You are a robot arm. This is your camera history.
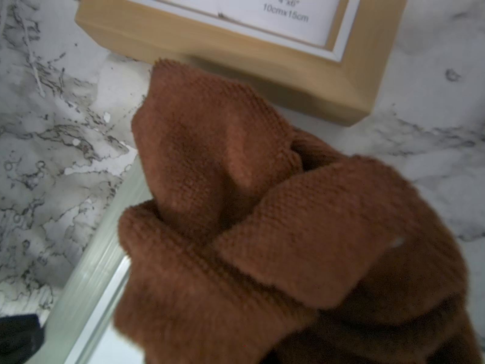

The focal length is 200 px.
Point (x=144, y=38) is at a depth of 9.4 cm.
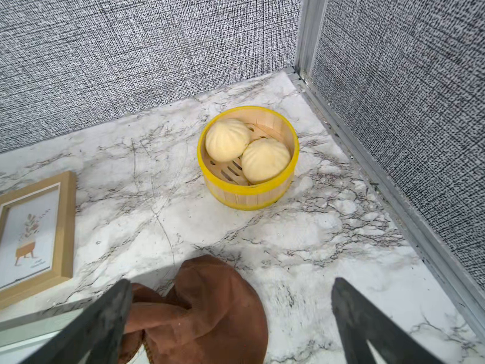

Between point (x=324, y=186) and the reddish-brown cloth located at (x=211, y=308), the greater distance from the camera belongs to point (x=324, y=186).
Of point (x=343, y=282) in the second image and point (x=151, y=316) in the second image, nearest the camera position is point (x=343, y=282) in the second image.
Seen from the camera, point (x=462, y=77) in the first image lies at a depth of 10.6 cm.
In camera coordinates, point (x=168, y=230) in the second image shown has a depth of 32.9 cm.
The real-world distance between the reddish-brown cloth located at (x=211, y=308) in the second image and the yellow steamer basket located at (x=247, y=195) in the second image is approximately 13.8 cm.
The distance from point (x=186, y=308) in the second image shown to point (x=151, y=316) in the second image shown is 3.7 cm.
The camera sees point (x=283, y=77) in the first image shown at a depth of 9.1 cm.
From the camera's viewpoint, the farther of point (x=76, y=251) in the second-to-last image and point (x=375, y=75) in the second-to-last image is point (x=76, y=251) in the second-to-last image.
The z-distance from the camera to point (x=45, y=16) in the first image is 11.8 cm.
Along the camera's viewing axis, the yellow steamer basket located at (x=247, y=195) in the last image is 29.5 cm out.
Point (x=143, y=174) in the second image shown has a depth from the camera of 38.6 cm.
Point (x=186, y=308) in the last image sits 22.7 cm from the camera.
